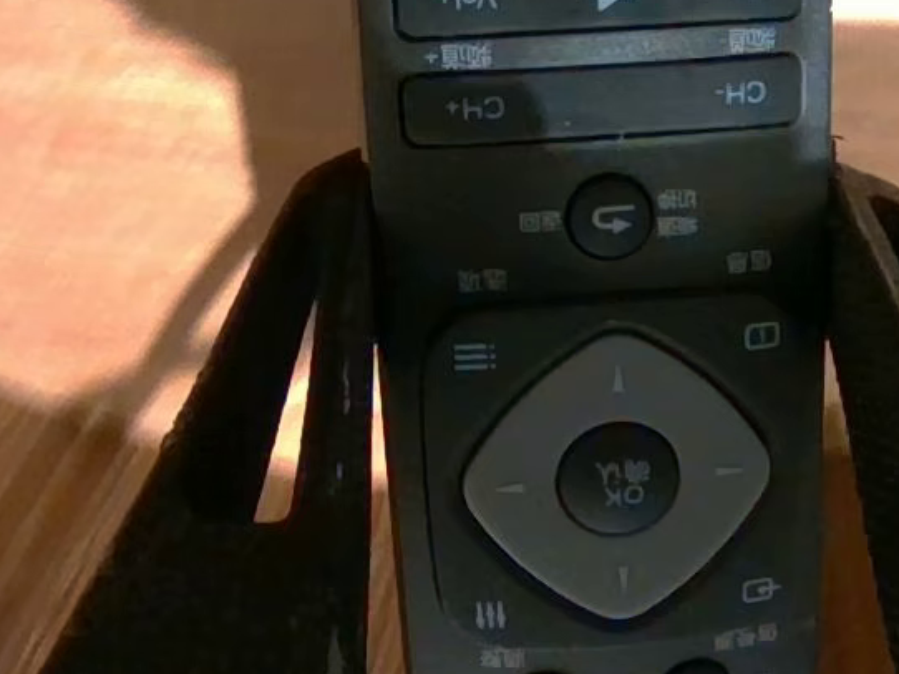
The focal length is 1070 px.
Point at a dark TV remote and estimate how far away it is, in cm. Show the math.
Pixel: (602, 22)
Edge pixels: (380, 241), (823, 240)
Span in pixels = sqrt((823 - 380)**2 + (241 - 240)**2) = 443 px
Physical span ~ 4.4 cm
Distance from the camera = focal length * physical span / span in pixels = 1070 * 4.4 / 443 = 10.6 cm
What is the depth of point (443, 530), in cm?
10.7
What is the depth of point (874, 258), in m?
0.095
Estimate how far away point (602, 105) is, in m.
0.102
